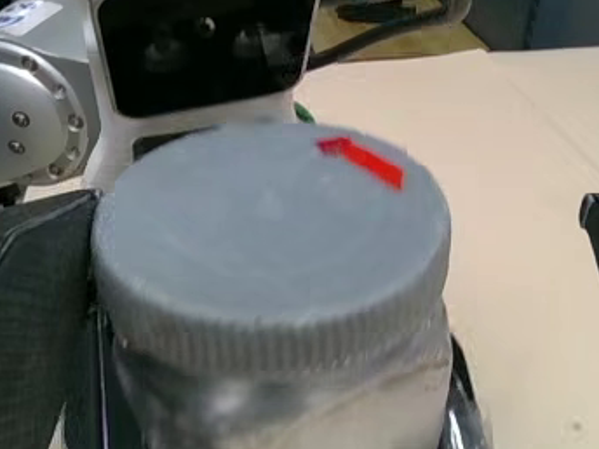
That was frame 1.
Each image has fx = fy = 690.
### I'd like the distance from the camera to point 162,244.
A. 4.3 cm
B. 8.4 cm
B. 8.4 cm

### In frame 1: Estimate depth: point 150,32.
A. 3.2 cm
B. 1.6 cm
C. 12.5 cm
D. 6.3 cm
C. 12.5 cm

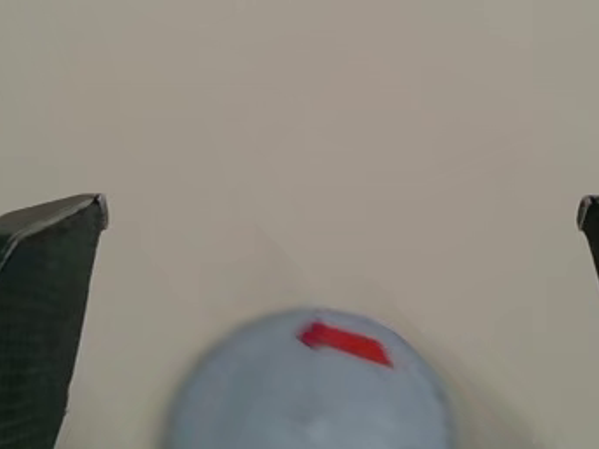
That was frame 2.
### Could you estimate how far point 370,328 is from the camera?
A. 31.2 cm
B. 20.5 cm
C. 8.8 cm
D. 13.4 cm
D. 13.4 cm

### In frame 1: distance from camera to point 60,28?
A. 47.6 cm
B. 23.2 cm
B. 23.2 cm

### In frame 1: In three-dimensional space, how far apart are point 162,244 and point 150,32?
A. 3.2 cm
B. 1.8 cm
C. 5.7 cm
C. 5.7 cm

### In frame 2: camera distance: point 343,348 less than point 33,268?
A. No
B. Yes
A. No

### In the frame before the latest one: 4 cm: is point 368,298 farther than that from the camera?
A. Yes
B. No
A. Yes

